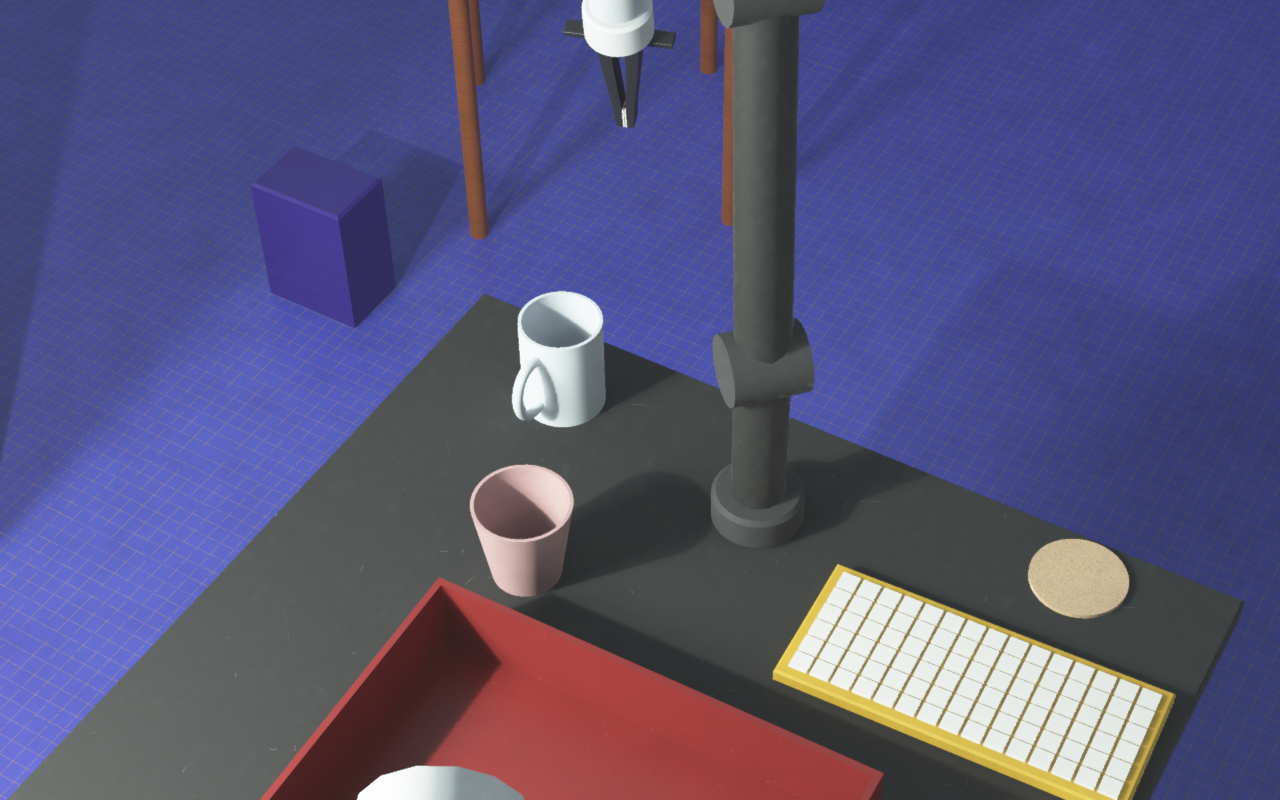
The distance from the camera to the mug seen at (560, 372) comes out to one hundred eighty-eight centimetres.
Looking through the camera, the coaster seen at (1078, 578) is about one hundred seventy-nine centimetres away.
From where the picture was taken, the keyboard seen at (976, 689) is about one hundred seventy centimetres away.
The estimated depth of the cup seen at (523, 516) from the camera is one hundred eighty-one centimetres.
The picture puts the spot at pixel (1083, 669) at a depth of one hundred seventy-one centimetres.
